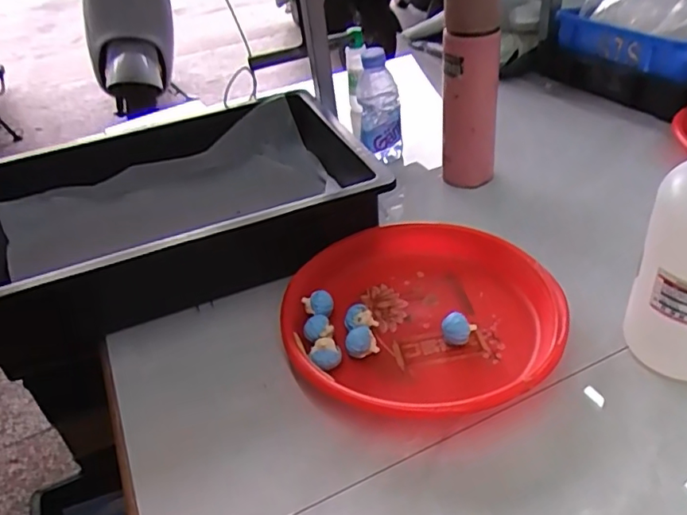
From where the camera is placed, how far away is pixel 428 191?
2.814ft

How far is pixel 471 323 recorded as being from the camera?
525 millimetres

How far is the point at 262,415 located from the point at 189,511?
9.5 centimetres

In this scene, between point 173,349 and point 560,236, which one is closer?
point 173,349

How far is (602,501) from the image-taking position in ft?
1.30

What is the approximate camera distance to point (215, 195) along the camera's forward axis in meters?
0.79

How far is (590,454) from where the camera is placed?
0.43 m

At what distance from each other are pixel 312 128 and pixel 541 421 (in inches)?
19.97

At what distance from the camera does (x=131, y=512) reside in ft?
1.40

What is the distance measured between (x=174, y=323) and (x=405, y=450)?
279 mm

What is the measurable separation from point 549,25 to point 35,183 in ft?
2.68

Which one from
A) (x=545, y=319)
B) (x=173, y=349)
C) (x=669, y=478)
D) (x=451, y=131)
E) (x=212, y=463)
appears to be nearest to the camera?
(x=669, y=478)

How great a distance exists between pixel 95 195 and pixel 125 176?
0.150 feet

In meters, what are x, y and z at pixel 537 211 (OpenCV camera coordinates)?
(0.244, -0.058, 0.710)

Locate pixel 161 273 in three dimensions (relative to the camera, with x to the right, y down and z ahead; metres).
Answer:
(-0.177, 0.016, 0.554)

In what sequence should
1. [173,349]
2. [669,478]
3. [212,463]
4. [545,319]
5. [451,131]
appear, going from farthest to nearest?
[451,131] > [173,349] > [545,319] > [212,463] > [669,478]

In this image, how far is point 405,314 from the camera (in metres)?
0.56

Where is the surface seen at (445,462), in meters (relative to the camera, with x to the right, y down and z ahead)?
(0.078, 0.157, 0.433)

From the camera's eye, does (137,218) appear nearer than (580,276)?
No

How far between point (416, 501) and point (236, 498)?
0.438 feet

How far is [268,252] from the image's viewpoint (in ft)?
1.92

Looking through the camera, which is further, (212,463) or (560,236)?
(560,236)

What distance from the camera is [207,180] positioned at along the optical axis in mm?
790
